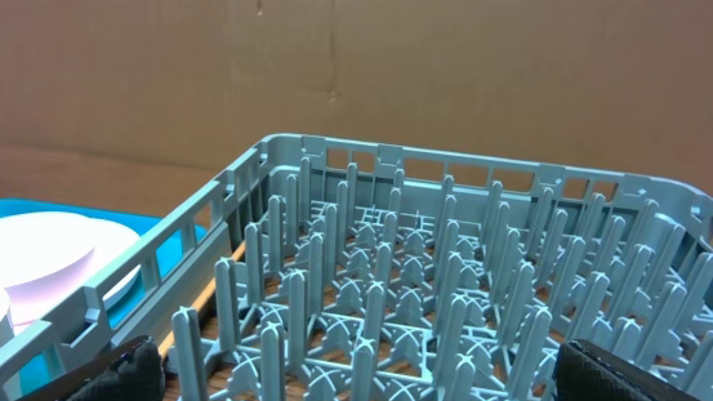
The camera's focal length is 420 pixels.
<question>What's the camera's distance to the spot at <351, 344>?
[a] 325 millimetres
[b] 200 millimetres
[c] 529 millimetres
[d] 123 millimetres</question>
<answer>a</answer>
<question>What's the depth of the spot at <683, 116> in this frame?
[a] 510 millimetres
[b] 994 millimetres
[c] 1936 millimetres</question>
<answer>a</answer>
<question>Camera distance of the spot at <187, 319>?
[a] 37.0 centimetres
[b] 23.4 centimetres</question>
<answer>b</answer>
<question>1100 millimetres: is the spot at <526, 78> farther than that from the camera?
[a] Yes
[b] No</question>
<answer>b</answer>
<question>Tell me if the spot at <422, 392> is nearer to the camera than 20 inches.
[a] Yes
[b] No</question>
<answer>a</answer>
